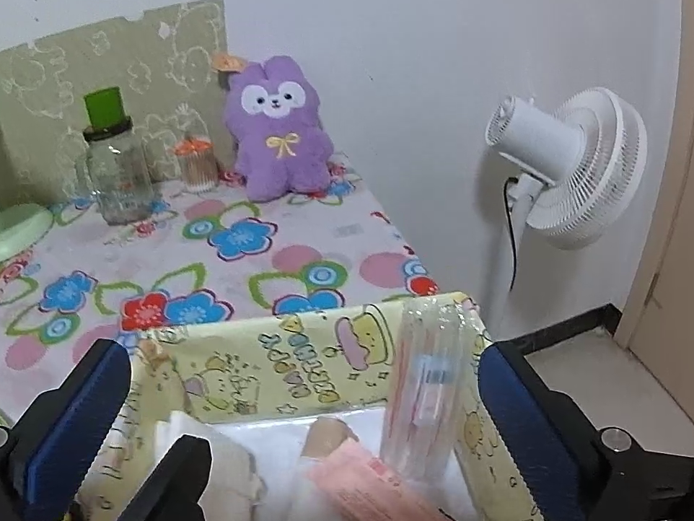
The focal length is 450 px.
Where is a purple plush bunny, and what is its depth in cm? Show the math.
Location: (272, 105)
Edge pixels: (235, 136), (318, 119)
Size in pixels = √((318 − 235)² + (136 − 119)²) = 85 px
Real size ≈ 11.9 cm
Depth = focal length × real size ÷ size in pixels = 450 × 11.9 ÷ 85 = 63.0 cm
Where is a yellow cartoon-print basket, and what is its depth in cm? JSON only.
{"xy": [304, 363], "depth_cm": 25.8}
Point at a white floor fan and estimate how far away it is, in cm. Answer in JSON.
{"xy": [581, 158], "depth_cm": 60.6}
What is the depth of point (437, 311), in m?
0.244
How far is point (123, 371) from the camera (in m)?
0.103
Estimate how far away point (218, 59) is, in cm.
64.7
